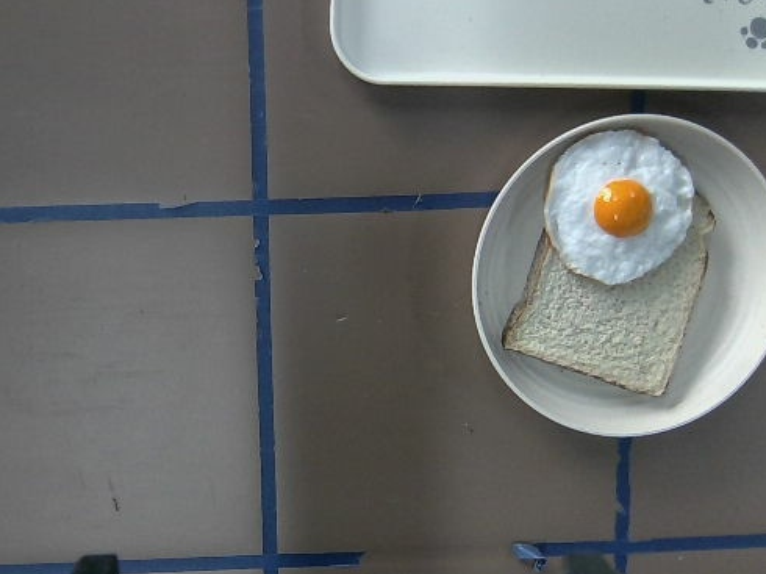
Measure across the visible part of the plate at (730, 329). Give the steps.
True size ≈ 19.8 cm
Opposite edges: (622, 116), (622, 435)
Apparent size = 435 - 116 = 319 px
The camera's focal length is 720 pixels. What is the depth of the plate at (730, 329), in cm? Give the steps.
Distance = focal length · true size / apparent size = 720 · 19.8 / 319 = 44.7 cm
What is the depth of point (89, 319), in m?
0.47
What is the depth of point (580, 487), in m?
0.49
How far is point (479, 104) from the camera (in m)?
0.46
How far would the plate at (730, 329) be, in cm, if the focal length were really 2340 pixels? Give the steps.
Distance = focal length · true size / apparent size = 2340 · 19.8 / 319 = 145.2 cm
